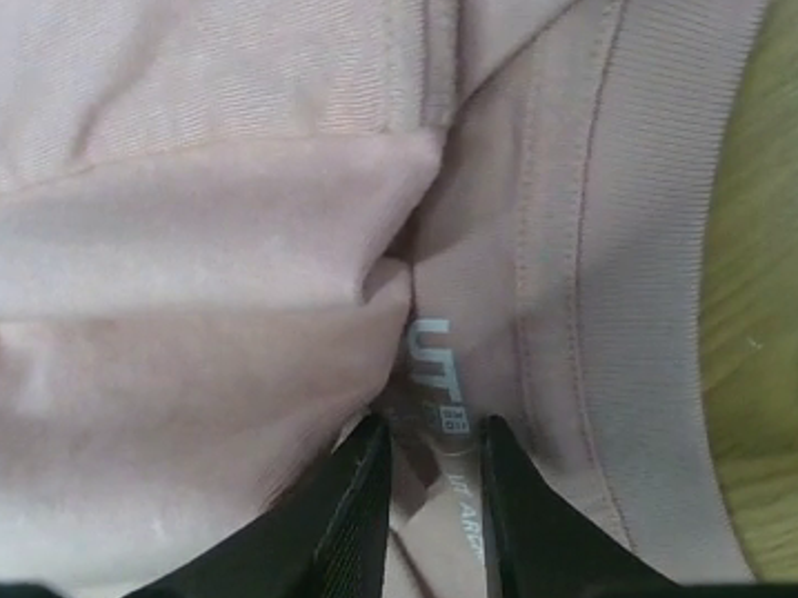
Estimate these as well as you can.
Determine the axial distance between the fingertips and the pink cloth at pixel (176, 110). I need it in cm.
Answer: 3.7 centimetres
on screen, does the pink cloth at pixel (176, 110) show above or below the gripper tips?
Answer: above
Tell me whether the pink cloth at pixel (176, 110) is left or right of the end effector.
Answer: left
